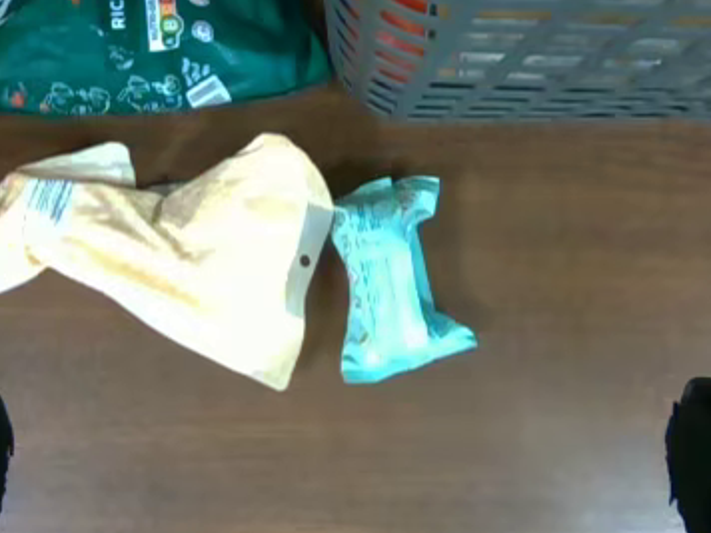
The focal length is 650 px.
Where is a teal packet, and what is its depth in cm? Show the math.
Location: (390, 278)
Endpoints: (370, 182), (412, 369)
Span in the image = √((412 - 370)² + (369 - 182)²) = 192 px
Physical span ≈ 11.5 cm
Depth = focal length · physical span / span in the image = 650 · 11.5 / 192 = 38.9 cm
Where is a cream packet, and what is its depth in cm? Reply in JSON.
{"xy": [182, 256], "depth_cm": 38.1}
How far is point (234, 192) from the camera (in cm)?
38.6
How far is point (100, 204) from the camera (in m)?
0.383
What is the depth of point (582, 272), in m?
0.436
